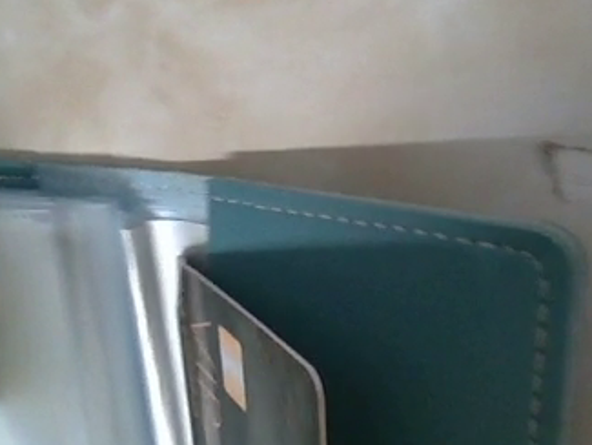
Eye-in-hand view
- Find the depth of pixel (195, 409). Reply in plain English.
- The depth of pixel (195, 409) is 5.0 inches.
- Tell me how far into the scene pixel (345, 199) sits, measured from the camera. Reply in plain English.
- Seen from the camera, pixel (345, 199) lies at a depth of 4.0 inches.
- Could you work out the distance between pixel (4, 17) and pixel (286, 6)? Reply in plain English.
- distance from pixel (4, 17) to pixel (286, 6) is roughly 2.3 inches
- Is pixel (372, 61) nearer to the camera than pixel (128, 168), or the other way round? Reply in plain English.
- Looking at pixel (128, 168) and pixel (372, 61), what sits nearer the lens is pixel (372, 61).
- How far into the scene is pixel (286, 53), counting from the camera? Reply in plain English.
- Pixel (286, 53) lies at roughly 4.1 inches from the camera.
